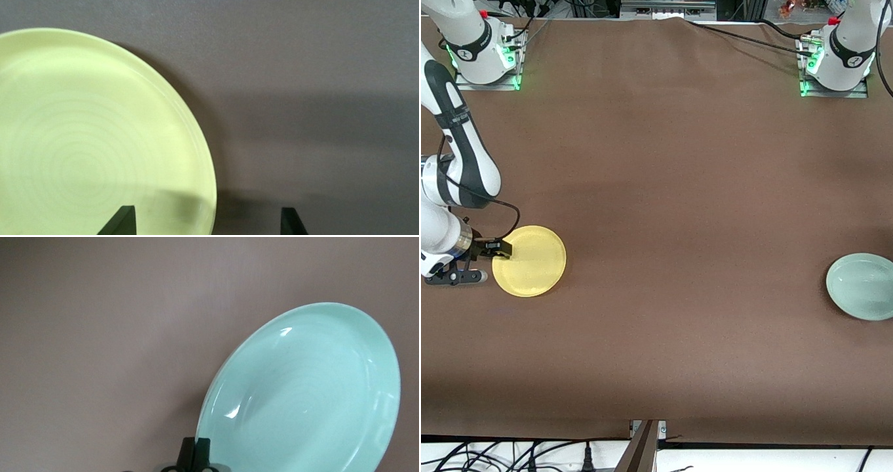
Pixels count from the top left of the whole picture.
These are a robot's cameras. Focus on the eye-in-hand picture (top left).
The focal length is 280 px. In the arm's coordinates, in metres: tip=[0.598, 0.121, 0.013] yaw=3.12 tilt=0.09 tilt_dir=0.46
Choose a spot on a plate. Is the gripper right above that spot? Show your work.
Plate: at (86, 159)
Going straight down, the gripper lands at: (211, 216)
Error right in the picture ≈ -0.080 m
Error up in the picture ≈ 0.032 m
Picture right, in the arm's axes = (cos(yaw), sin(yaw)) = (cos(3.12), sin(3.12)) = (-1.000, 0.022)
Picture up, in the arm's axes = (-sin(yaw), cos(yaw)) = (-0.022, -1.000)
Move = error right * picture right + error up * picture up = -0.080 * (-1.000, 0.022) + 0.032 * (-0.022, -1.000) = (0.079, -0.034) m
Target = tip + move = (0.598, 0.121) + (0.079, -0.034) = (0.677, 0.087) m
Distance to move = sqrt(0.079^2 + (-0.034)^2) = 0.086 m
Lined up (within 0.02 m)? 0.086 >= 0.02, so no
